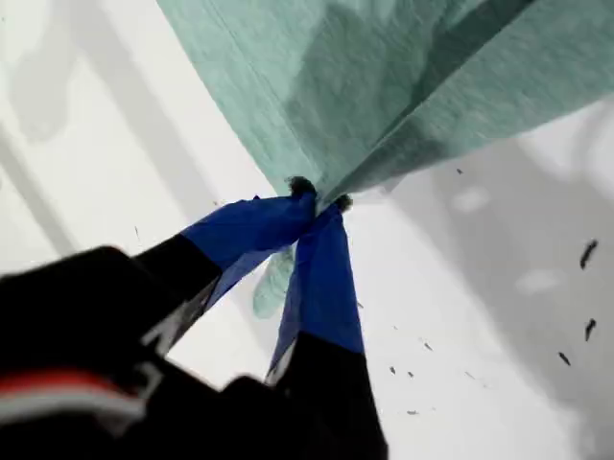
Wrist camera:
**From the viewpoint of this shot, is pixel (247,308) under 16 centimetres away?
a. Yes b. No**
b. No

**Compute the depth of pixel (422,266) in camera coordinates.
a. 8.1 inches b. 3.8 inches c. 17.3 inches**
a. 8.1 inches

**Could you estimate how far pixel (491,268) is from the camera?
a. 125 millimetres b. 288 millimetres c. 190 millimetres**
c. 190 millimetres

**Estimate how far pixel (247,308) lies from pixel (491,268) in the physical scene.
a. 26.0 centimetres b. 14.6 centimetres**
b. 14.6 centimetres

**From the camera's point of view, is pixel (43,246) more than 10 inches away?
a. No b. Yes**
b. Yes

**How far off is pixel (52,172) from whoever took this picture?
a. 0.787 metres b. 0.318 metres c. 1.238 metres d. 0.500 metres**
b. 0.318 metres

